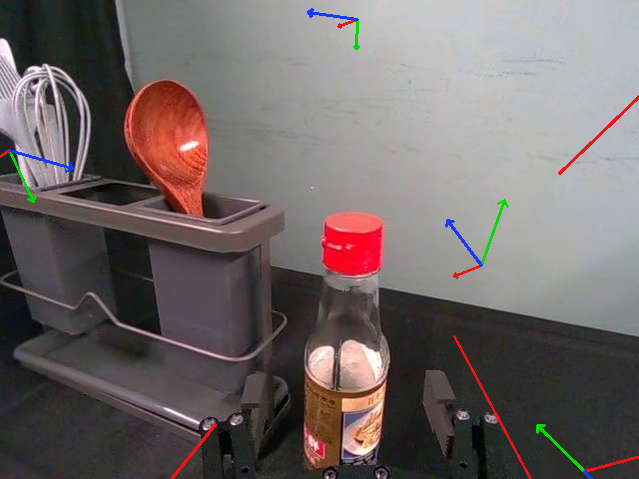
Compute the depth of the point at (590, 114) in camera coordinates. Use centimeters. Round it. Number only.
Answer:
61
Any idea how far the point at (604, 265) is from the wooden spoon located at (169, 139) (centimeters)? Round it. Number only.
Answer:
74
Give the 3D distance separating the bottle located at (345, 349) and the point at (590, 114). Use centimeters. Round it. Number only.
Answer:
64
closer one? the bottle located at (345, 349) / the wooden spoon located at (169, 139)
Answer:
bottle
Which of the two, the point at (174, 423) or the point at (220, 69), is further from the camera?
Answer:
point at (220, 69)
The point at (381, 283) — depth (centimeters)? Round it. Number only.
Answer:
85
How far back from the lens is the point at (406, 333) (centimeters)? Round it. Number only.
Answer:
41
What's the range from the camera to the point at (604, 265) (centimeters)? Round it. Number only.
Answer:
68
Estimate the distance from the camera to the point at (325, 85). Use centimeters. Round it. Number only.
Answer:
75
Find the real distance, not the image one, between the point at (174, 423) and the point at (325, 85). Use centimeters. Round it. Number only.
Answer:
65
